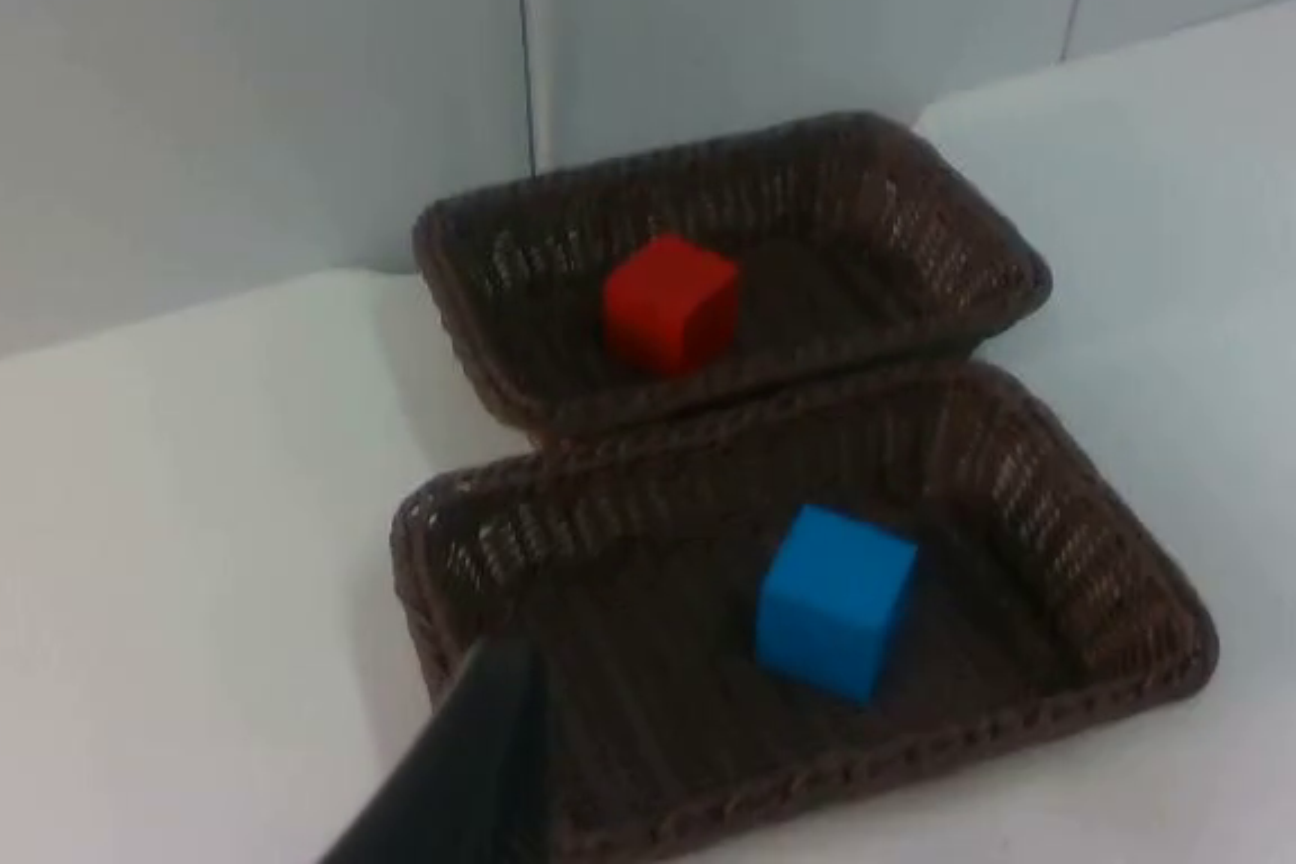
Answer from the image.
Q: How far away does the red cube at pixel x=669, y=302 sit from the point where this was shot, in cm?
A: 67.1 cm
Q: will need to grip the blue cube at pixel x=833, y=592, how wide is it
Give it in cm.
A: 5.1 cm
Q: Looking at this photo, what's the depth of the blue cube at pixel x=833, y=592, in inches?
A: 21.3 in
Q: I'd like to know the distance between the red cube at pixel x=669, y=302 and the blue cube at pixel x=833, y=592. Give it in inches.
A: 7.2 in
